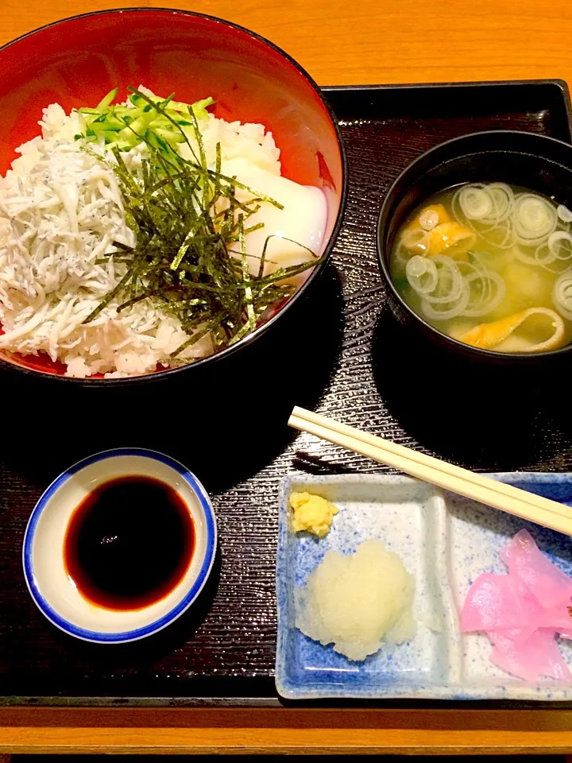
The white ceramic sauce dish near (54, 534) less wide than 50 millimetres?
no
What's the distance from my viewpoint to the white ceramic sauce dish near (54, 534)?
0.425 metres
